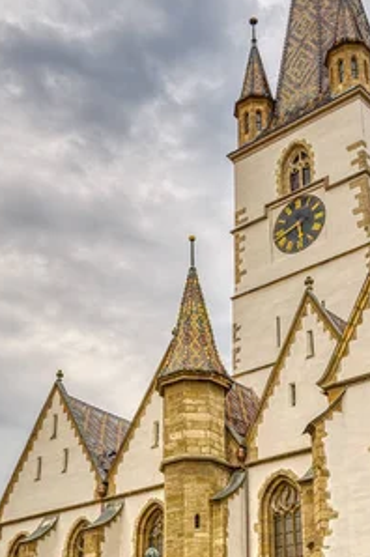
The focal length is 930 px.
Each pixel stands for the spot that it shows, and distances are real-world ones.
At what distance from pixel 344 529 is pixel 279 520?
14.1 feet

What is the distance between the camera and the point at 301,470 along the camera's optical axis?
26872 mm

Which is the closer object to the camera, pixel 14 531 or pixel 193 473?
pixel 193 473

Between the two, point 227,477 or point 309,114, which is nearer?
point 227,477

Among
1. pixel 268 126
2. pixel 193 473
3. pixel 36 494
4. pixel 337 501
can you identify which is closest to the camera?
pixel 337 501

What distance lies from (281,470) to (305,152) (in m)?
17.4

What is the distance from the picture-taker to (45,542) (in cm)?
3322

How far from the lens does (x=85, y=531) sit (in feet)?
103

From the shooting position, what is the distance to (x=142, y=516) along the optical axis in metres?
30.6

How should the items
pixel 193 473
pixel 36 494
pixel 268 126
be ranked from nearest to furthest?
pixel 193 473, pixel 36 494, pixel 268 126

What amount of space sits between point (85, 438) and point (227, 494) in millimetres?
9148

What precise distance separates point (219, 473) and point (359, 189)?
14148mm

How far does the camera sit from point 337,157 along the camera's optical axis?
38811 millimetres

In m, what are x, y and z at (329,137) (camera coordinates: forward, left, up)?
(39.61, -6.01, 5.79)

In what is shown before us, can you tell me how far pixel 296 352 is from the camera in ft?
96.3

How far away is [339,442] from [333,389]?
1.62 metres

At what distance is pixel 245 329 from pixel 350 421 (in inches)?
547

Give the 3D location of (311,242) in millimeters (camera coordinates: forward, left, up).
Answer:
(37720, -5054, 1424)

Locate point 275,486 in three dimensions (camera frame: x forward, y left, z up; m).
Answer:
(27.47, -2.74, -6.26)

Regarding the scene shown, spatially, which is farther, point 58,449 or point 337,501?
point 58,449

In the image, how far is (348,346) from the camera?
25542 millimetres

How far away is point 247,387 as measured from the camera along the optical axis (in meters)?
35.5

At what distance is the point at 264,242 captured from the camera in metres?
39.7
